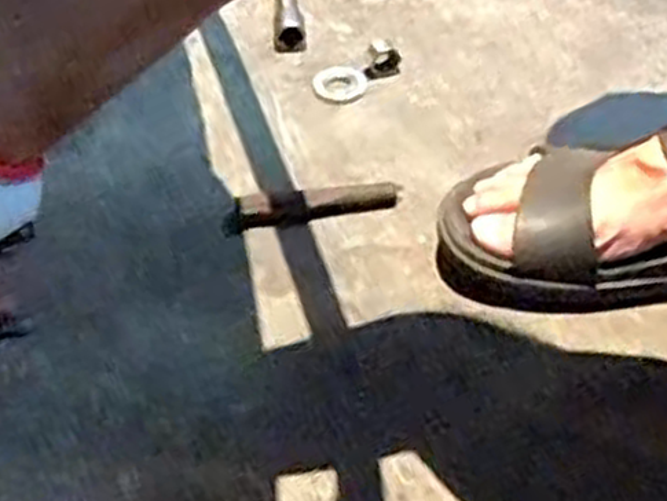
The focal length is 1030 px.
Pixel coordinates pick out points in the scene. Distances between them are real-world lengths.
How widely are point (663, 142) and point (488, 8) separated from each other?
28.3 centimetres

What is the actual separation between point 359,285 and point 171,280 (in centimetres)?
11.1

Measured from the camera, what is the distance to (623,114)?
70.5 centimetres

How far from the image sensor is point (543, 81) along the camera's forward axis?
0.731 metres

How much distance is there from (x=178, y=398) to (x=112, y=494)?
0.205ft

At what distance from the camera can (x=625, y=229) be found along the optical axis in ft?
1.822

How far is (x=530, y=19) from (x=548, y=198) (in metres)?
0.259

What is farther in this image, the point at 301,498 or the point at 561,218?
the point at 561,218

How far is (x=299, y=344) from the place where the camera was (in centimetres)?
56.4

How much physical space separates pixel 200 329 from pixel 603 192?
0.775ft

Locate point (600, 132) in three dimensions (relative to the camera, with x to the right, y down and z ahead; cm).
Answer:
(18.2, -8.0, 69.6)

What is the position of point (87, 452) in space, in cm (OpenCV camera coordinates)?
(-12.3, 10.0, 51.5)

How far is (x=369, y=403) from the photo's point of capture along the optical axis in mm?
538

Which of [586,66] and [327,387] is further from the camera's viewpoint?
[586,66]

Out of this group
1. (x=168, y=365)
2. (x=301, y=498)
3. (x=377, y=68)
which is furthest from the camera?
(x=377, y=68)

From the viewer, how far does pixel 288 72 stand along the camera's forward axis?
29.19 inches

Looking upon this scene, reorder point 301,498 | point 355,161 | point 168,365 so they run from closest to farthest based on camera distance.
point 301,498
point 168,365
point 355,161

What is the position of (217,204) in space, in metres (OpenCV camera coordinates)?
(-0.073, -0.029, 0.651)

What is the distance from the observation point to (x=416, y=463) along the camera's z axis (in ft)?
1.687

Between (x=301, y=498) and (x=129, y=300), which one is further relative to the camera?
(x=129, y=300)

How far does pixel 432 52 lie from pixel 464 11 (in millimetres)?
61

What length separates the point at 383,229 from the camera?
62.7cm

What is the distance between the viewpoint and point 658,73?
0.742m
